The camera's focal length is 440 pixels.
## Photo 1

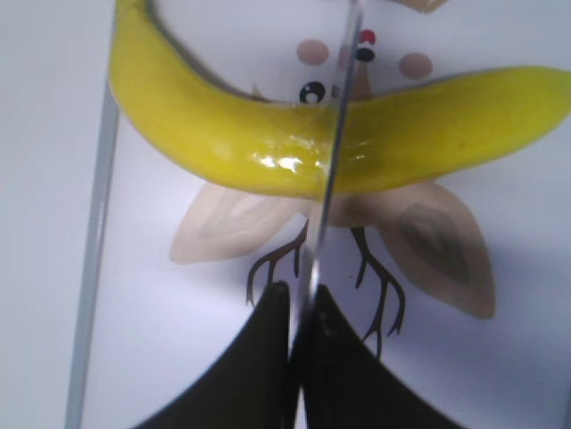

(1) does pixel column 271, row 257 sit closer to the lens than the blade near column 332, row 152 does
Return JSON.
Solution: {"result": false}
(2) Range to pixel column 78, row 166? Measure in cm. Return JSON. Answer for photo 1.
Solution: {"result_cm": 20.2}
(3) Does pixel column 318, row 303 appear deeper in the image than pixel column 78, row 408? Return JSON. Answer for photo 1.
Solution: {"result": false}
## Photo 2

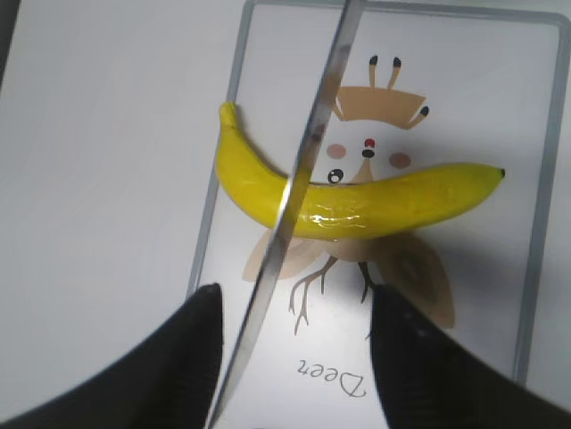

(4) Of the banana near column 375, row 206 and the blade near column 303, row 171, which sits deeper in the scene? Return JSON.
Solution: {"result": "blade"}
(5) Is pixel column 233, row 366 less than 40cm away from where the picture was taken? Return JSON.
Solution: {"result": true}
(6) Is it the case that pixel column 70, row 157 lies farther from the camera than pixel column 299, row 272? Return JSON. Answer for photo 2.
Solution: {"result": true}
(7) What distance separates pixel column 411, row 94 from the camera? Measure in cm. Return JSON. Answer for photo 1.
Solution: {"result_cm": 15.5}
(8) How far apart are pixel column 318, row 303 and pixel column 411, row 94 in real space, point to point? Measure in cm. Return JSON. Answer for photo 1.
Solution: {"result_cm": 8.9}
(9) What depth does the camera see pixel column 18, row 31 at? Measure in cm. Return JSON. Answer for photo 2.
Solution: {"result_cm": 37.3}
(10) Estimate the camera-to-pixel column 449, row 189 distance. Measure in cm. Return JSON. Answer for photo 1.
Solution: {"result_cm": 18.3}
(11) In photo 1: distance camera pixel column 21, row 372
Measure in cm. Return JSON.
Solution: {"result_cm": 21.3}
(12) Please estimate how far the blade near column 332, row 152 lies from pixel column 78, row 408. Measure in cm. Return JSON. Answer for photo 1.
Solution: {"result_cm": 16.8}
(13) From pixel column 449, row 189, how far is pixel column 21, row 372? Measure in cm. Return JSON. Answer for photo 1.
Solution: {"result_cm": 21.6}
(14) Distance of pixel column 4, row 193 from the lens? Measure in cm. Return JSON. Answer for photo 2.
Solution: {"result_cm": 36.2}
